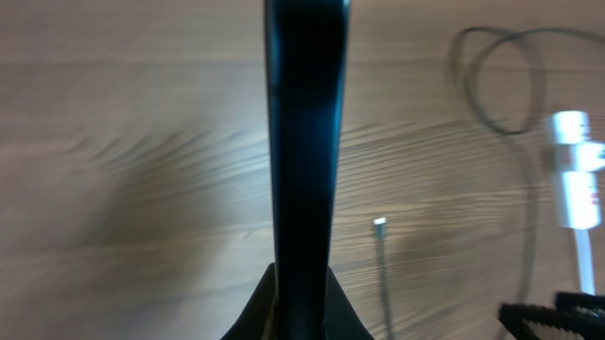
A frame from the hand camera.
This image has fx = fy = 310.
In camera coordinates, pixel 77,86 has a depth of 13.5 inches.
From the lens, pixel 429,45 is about 19.0 inches away.
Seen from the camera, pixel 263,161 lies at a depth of 15.7 inches.
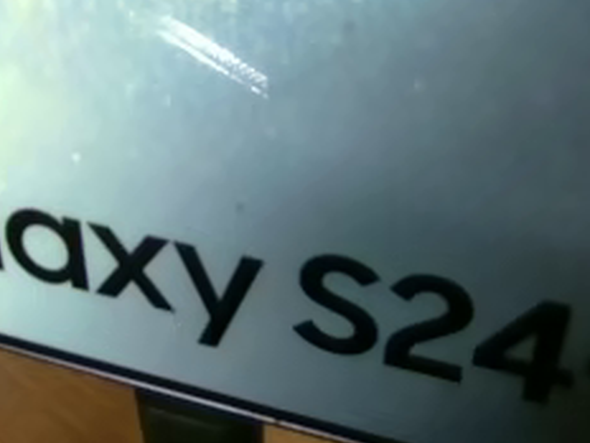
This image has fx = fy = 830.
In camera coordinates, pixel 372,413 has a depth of 2.6 inches.
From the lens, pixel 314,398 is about 2.6 inches away.
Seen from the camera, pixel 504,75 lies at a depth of 1.9 inches.
